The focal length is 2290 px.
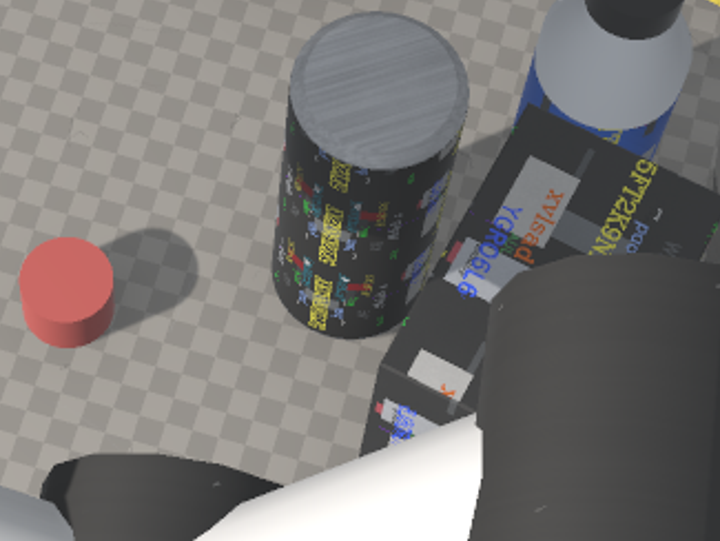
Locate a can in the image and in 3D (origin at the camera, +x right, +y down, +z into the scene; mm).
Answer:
[366, 171], at (2, -29, 667)

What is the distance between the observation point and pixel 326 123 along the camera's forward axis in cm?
66.5

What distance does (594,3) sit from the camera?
27.50 inches

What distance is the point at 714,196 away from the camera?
24.74 inches

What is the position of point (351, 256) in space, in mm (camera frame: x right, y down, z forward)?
(-3, -5, 719)

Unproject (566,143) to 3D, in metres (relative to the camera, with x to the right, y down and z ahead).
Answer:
(0.056, -0.035, 0.632)

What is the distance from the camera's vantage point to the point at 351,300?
2.458 feet

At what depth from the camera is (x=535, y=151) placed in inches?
24.80

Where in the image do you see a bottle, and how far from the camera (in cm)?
(616,45), 70.8 cm

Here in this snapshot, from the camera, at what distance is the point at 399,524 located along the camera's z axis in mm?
373

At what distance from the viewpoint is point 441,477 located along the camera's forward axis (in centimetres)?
37.3

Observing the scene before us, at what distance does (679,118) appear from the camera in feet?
2.723
